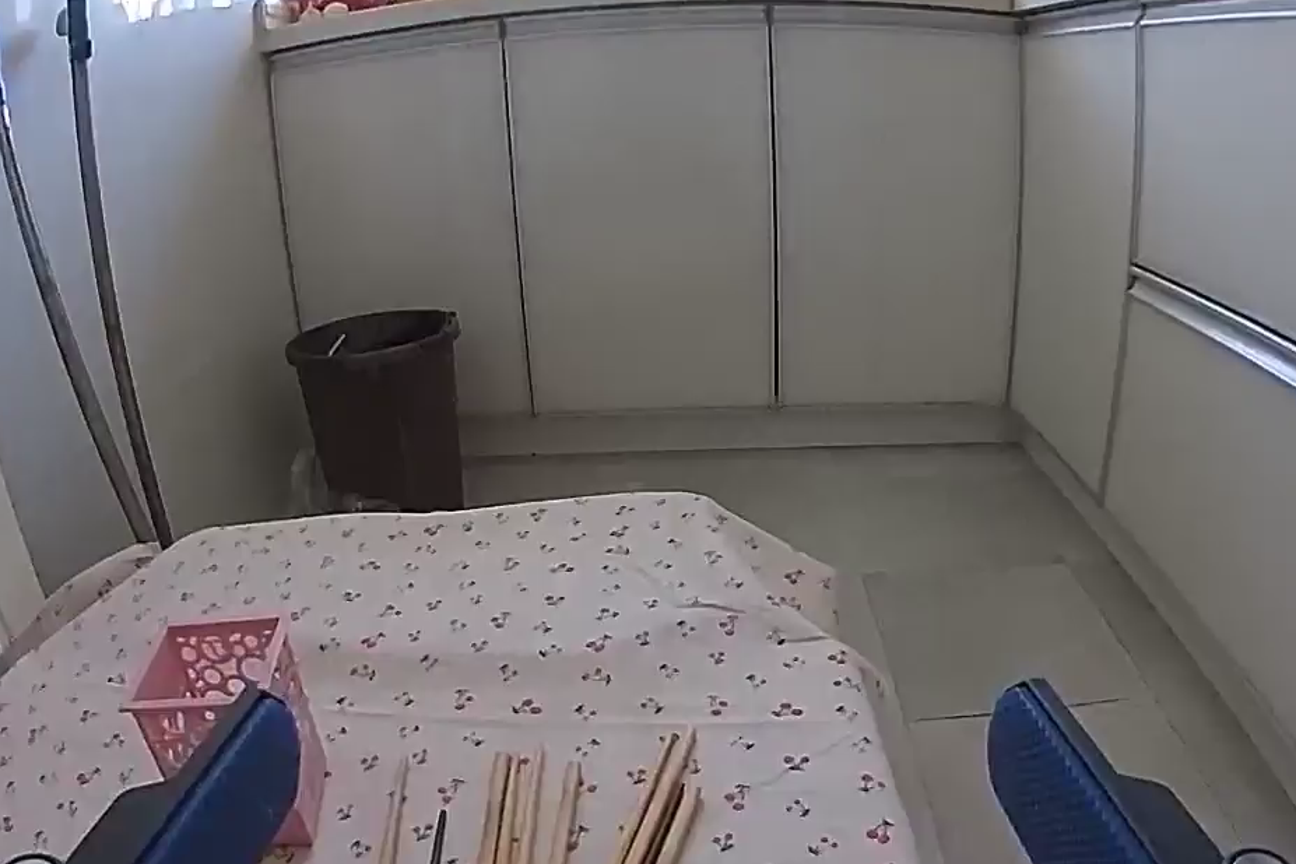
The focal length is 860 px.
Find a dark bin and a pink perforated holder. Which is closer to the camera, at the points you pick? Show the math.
Dark bin: at (376, 376), depth ≈ 112.5 cm
Pink perforated holder: at (206, 660), depth ≈ 41.0 cm
Comparison: 41.0 < 112.5
Closer to the camera: pink perforated holder
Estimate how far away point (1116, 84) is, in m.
0.881
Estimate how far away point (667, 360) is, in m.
1.397
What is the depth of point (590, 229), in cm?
131.1
